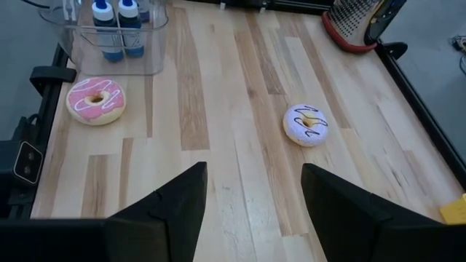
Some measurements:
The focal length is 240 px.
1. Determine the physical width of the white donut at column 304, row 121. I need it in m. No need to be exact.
0.08 metres
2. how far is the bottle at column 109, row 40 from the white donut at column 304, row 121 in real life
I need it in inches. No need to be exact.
14 inches
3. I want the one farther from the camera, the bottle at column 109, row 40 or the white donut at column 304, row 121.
the white donut
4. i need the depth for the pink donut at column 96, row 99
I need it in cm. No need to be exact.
37 centimetres
